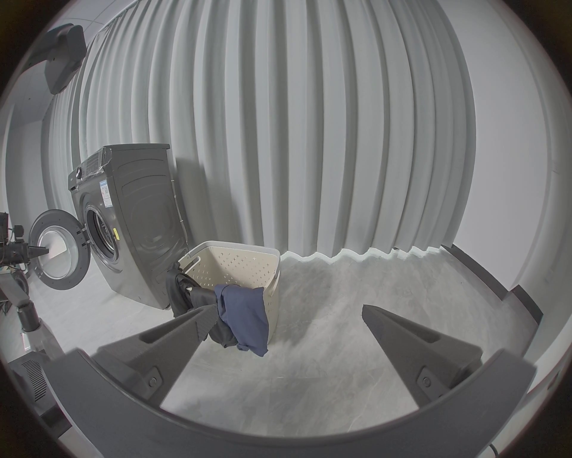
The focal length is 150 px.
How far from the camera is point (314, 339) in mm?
573

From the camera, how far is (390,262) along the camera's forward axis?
1037 mm

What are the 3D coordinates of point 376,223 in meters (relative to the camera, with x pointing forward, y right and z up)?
(1.058, 0.671, 0.033)

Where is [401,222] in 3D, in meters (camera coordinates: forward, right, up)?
(1.013, 0.871, 0.042)

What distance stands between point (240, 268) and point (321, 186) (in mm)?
693

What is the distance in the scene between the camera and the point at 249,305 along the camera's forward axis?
1.213ft

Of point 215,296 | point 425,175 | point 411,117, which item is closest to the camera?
point 215,296

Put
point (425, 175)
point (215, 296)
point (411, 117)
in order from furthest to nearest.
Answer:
1. point (425, 175)
2. point (411, 117)
3. point (215, 296)

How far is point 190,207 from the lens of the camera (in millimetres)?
978

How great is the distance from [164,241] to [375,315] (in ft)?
3.119

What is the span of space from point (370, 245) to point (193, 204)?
1351 mm

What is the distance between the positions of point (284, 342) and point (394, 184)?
1128mm

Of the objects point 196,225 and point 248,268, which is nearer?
point 248,268

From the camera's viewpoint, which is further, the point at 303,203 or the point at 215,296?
the point at 303,203

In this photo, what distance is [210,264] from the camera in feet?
2.230

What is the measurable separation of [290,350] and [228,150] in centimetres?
113.6

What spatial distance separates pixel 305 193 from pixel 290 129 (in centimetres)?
40.2

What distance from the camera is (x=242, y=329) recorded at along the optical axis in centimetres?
37.4

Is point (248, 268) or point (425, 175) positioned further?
point (425, 175)

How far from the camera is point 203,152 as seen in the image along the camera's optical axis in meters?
0.830

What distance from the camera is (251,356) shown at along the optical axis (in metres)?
0.506

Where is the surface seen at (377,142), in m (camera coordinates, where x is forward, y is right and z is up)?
(0.777, 0.546, 0.516)

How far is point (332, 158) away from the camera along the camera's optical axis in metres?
0.863
